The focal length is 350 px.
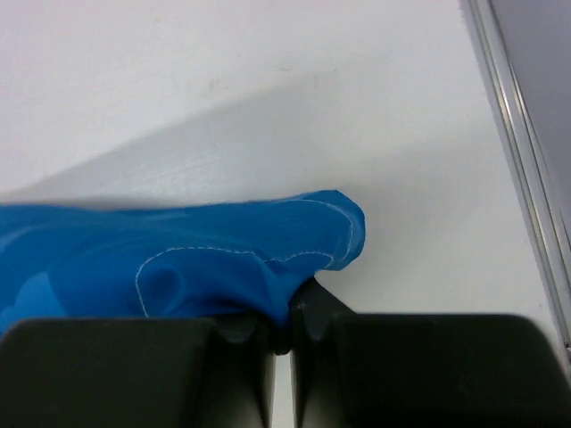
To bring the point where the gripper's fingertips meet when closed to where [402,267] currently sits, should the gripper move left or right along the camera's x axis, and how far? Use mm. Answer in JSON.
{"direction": "right", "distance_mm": 113}

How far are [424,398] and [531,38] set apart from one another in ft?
1.375

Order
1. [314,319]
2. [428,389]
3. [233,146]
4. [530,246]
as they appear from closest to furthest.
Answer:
[428,389] < [314,319] < [233,146] < [530,246]

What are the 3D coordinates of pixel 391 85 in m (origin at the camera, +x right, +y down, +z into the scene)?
(0.101, -0.119, 0.326)

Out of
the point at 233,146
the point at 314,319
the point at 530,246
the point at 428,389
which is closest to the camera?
the point at 428,389

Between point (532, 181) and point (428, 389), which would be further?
point (532, 181)

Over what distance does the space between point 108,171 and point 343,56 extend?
0.773 ft

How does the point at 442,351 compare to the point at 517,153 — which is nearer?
the point at 442,351

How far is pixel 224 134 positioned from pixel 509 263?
299 millimetres

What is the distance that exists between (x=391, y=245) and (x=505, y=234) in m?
0.115

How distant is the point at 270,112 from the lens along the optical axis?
0.318 meters

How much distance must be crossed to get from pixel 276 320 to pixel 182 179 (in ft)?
0.793

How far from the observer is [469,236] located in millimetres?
334

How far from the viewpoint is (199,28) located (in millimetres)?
312

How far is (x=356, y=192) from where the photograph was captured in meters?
0.325

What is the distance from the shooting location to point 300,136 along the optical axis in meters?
0.321

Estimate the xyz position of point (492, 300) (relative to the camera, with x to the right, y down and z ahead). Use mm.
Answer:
(204, 86, 338)

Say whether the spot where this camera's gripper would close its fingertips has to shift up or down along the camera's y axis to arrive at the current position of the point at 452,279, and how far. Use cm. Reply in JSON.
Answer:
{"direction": "down", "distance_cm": 4.3}

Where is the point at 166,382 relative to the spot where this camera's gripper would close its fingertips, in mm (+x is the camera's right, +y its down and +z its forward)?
(-12, -3, -113)

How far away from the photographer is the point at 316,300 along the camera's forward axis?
93mm

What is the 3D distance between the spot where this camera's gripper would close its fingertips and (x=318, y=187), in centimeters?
18.3

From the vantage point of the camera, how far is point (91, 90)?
30.7 cm

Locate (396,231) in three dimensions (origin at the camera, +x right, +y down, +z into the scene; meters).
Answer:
(0.107, 0.018, 0.329)

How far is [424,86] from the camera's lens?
0.328m

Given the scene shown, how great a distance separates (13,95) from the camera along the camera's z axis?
0.993 ft

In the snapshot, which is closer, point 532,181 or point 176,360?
point 176,360

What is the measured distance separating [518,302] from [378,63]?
0.268 m
